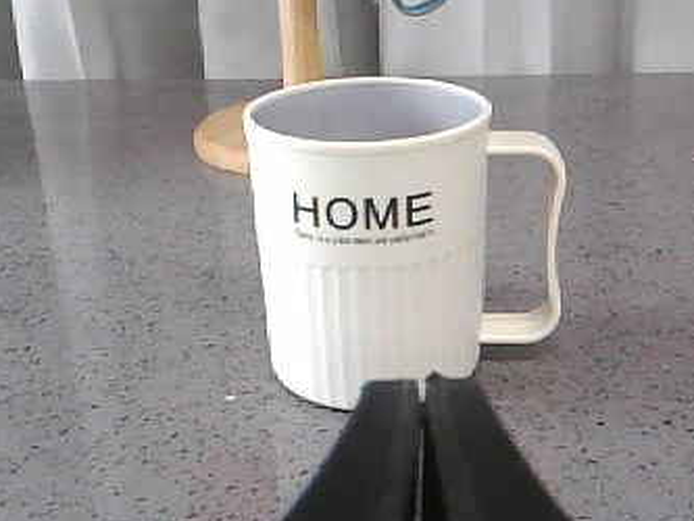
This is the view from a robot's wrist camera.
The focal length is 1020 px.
the spot at pixel [240, 340] or the spot at pixel [182, 140] nearer camera: The spot at pixel [240, 340]
sensor-to-spot at pixel [46, 294] distance: 443 mm
closer one (the spot at pixel [499, 401], the spot at pixel [540, 30]): The spot at pixel [499, 401]
the spot at pixel [282, 151] depth estimate: 311 mm
the spot at pixel [388, 519] distance to camera: 84 mm
measured distance the spot at pixel [182, 140] to the spot at pixel [46, 294]: 205 mm
distance from the spot at pixel [499, 401] to the spot at pixel [282, 151]: 115 mm
